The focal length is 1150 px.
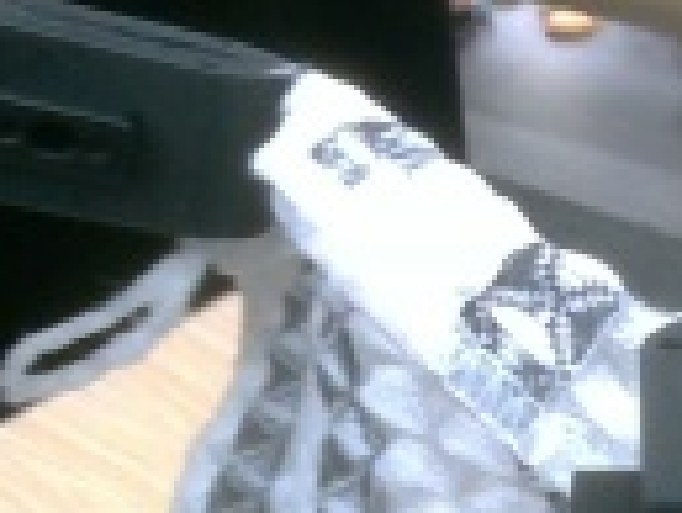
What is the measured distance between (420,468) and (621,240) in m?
1.767

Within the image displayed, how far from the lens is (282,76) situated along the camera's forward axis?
6.32 inches

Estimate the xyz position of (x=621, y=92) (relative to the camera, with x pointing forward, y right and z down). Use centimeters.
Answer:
(231.8, 57.1, -34.0)

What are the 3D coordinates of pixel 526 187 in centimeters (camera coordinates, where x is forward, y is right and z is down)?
(205.2, 33.2, -12.4)

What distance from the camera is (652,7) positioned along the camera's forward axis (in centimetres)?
174.6

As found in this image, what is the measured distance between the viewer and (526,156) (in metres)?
2.154

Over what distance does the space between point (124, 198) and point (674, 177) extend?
1.937 m

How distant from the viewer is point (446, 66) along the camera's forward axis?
1.480 meters

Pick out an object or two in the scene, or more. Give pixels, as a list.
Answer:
- fabric (378, 462)

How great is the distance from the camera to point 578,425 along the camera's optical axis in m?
0.113

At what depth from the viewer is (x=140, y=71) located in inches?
6.16

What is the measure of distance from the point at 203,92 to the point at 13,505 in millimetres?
460

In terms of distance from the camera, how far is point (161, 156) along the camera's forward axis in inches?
6.28

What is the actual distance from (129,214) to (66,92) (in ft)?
0.055

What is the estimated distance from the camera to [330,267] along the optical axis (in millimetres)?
150

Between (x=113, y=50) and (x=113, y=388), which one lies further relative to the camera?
(x=113, y=388)
